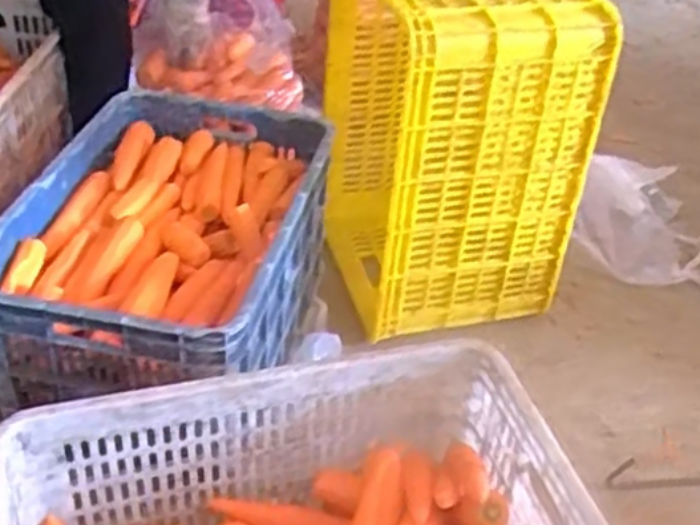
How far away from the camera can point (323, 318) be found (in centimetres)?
147.8

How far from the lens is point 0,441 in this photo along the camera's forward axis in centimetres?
83.4

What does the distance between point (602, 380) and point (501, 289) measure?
0.673 ft

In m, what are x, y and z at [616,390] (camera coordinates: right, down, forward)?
(0.403, 0.192, 1.358)

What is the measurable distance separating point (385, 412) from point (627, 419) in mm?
471

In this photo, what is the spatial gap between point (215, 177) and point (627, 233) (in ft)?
2.474

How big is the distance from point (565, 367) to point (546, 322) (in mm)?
88

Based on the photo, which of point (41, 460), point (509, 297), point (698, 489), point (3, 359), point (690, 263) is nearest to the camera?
point (41, 460)

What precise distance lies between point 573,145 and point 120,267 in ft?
2.140

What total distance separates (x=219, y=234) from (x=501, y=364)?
1.618ft

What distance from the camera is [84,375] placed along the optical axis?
107.7cm

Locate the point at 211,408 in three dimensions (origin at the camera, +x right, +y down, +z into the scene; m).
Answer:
(-0.142, 0.150, 0.920)

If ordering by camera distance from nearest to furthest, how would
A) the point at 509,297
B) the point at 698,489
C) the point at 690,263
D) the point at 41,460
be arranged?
the point at 41,460
the point at 698,489
the point at 509,297
the point at 690,263

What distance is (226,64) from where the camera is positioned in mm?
1636

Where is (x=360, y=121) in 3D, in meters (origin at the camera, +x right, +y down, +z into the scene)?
(0.018, -0.241, 1.527)

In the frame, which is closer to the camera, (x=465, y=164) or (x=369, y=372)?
(x=369, y=372)

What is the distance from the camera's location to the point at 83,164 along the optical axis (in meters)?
1.316

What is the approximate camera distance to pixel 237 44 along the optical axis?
1609 millimetres

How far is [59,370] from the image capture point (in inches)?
42.69

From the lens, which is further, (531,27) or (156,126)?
(156,126)

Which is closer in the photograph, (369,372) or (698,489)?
(369,372)

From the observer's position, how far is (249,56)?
5.296 ft

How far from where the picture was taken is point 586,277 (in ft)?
5.086
